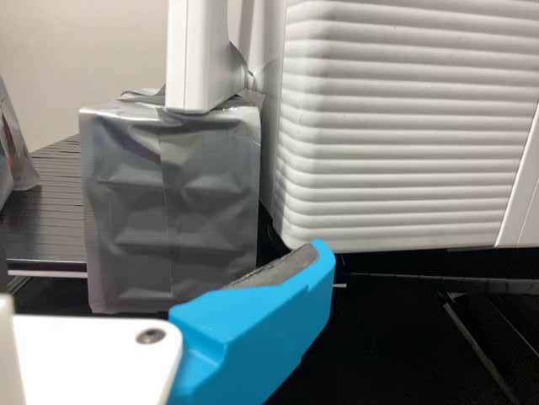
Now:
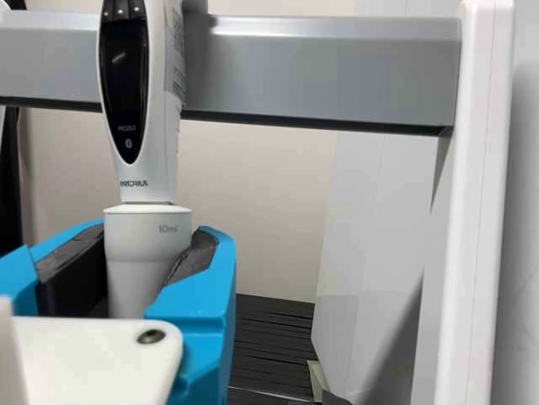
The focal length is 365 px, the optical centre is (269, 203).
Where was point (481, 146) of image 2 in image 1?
out of view
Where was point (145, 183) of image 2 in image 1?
out of view
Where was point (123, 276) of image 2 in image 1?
out of view
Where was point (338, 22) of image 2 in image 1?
out of view
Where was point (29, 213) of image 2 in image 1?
out of view
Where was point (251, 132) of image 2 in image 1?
out of view
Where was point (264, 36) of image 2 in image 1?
out of view
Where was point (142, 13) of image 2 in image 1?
out of view
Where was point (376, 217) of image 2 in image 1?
out of view
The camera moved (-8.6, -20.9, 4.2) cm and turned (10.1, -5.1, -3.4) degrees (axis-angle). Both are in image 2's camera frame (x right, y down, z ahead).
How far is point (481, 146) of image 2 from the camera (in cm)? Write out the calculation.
Match in image 1: out of view, so can't triangulate
Depth by eye ≈ 15.2 cm
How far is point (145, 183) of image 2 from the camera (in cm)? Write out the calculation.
Match in image 1: out of view, so can't triangulate
Depth by eye ≈ 11.4 cm
